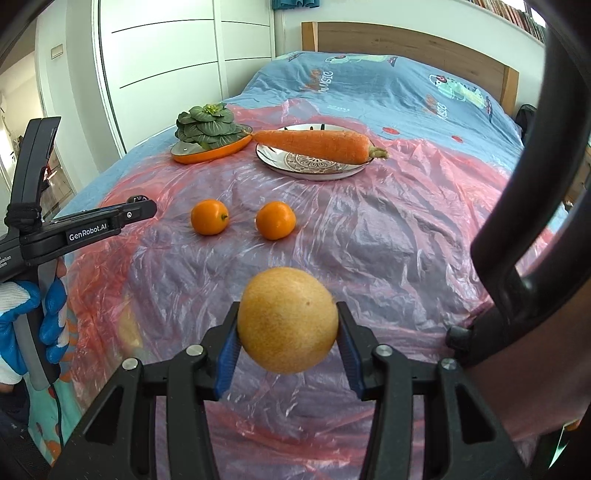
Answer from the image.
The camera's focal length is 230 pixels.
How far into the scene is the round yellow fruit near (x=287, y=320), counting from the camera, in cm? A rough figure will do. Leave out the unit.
9

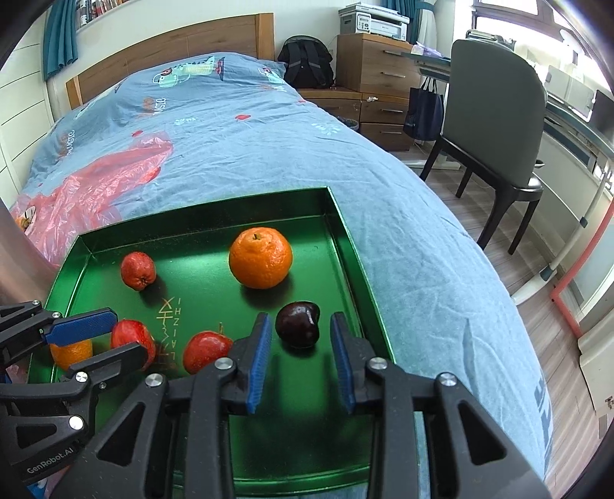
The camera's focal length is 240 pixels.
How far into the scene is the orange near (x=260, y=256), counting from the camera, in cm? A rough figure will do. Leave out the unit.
15

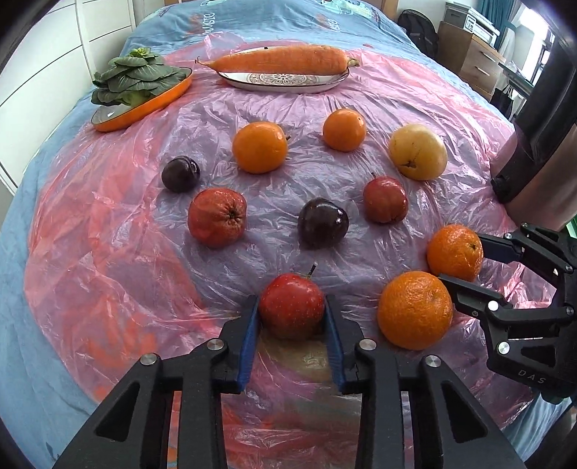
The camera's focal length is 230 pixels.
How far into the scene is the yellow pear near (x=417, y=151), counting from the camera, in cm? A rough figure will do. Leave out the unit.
15

